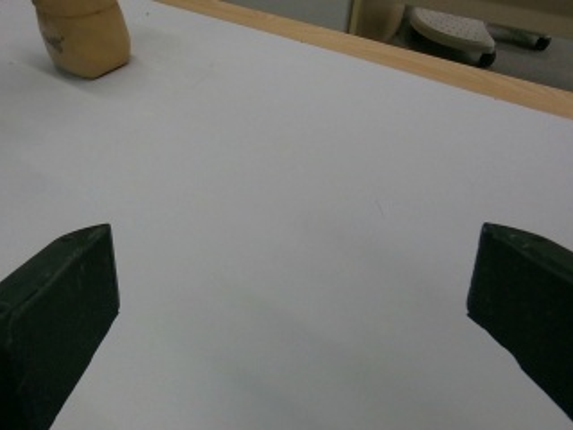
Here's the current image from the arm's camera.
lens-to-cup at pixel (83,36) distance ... 32.9 cm
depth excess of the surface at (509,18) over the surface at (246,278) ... 102.9 cm
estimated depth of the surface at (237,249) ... 23.0 cm
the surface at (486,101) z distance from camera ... 35.7 cm
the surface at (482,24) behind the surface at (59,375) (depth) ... 164.3 cm
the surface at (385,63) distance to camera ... 44.3 cm
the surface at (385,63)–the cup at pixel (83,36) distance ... 31.1 cm
